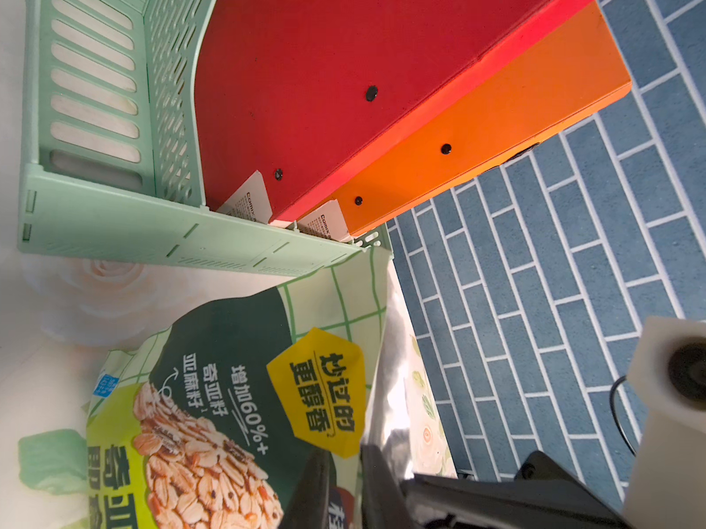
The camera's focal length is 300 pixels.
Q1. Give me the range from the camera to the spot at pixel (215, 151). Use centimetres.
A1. about 28.0 centimetres

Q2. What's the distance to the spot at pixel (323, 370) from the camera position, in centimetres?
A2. about 9.4 centimetres

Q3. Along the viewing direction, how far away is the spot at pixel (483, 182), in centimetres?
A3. about 53.3 centimetres

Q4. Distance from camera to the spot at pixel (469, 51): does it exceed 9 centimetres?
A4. yes

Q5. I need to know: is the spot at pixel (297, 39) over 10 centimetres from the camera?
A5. yes

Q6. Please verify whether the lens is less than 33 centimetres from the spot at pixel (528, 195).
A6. no

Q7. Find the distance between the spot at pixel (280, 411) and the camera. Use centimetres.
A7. about 9.9 centimetres

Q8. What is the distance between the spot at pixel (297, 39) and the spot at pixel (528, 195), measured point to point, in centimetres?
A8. about 42.6 centimetres

